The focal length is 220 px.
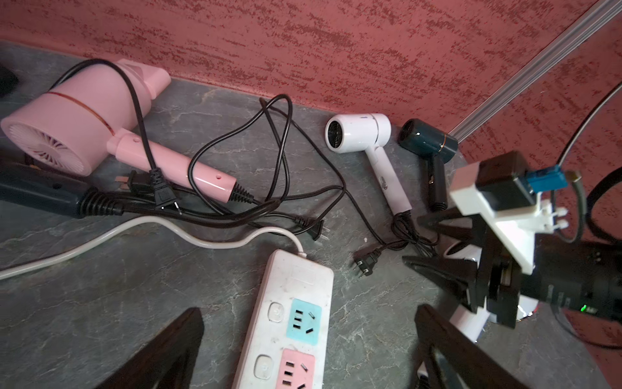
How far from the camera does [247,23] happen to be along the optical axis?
341mm

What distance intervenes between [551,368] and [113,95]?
73.5 cm

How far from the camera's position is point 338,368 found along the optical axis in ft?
0.795

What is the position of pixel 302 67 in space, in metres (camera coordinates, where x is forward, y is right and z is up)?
(0.418, -0.011, 0.224)

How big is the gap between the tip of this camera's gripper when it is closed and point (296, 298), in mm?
149

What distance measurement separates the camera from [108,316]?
193 mm

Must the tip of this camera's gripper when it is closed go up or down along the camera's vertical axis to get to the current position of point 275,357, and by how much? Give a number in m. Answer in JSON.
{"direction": "down", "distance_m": 0.090}

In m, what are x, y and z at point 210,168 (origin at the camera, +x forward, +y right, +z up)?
(0.264, -0.119, 0.028)

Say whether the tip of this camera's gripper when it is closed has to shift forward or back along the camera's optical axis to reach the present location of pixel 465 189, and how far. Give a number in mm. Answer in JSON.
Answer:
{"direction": "forward", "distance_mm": 74}

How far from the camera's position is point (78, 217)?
0.208m

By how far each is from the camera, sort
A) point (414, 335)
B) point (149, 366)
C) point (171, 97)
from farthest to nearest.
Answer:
point (171, 97) > point (414, 335) > point (149, 366)

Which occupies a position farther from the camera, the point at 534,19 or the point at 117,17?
the point at 534,19

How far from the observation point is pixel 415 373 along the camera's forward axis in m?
0.271

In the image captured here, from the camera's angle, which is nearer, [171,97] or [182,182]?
[182,182]

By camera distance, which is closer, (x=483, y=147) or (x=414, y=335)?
(x=414, y=335)

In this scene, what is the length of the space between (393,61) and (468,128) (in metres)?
0.393

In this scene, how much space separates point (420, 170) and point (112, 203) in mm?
551

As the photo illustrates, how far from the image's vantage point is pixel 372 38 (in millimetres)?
399

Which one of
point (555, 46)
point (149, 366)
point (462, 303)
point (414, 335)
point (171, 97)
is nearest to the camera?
point (149, 366)

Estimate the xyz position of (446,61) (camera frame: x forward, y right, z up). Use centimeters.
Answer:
(47.7, 30.2, 27.0)

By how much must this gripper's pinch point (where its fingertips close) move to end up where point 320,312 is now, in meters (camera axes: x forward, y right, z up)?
(0.140, 0.013, -0.070)

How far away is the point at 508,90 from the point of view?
1.905ft

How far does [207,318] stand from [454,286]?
10.25 inches

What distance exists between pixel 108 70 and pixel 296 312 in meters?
0.318

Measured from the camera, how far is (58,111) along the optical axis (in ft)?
0.649

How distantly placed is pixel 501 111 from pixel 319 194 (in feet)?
2.040

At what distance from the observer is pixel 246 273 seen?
25.5 cm
